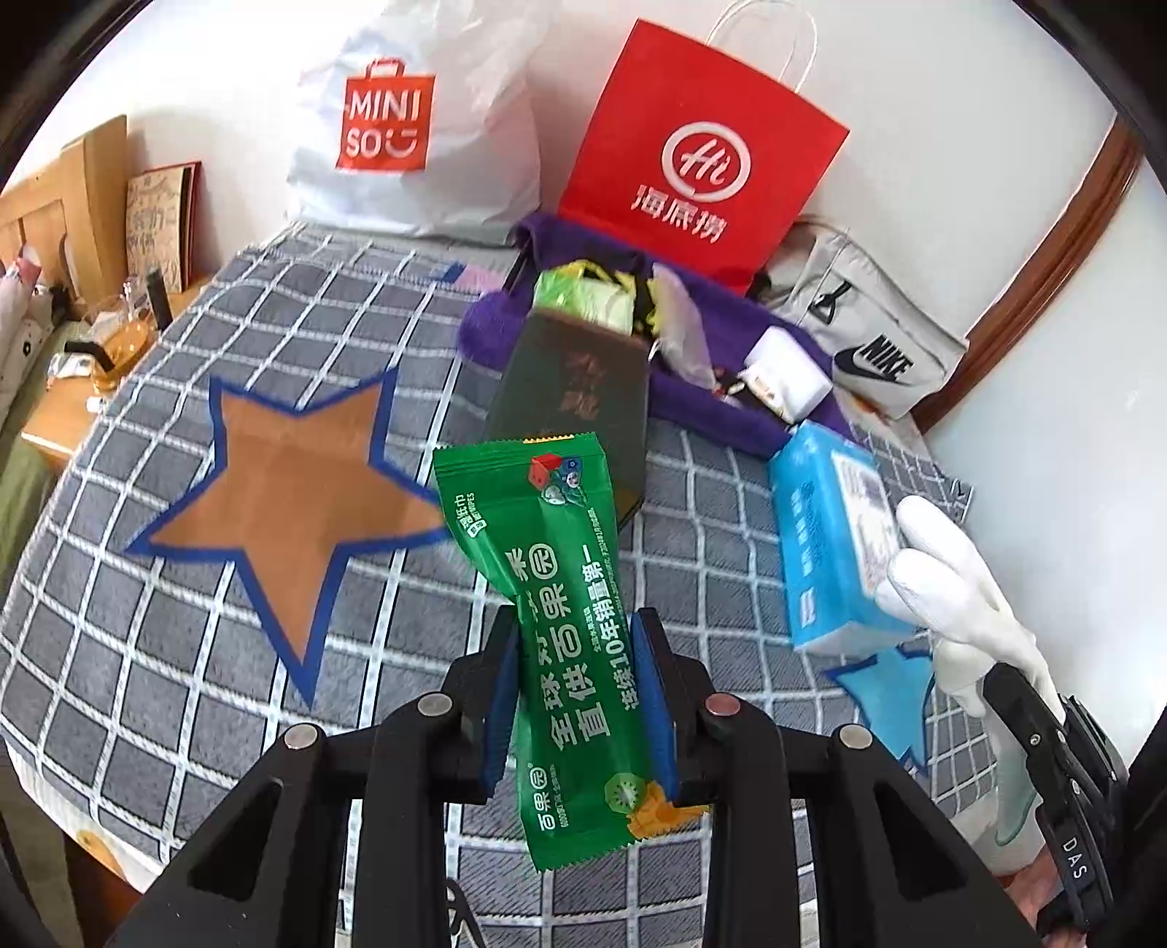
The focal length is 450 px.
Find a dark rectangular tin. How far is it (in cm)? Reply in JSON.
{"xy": [577, 394], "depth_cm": 21.5}
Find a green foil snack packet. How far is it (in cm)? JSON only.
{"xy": [562, 606], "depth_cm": 11.7}
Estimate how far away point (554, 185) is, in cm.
38.9
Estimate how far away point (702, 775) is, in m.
0.07
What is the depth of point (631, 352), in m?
0.25
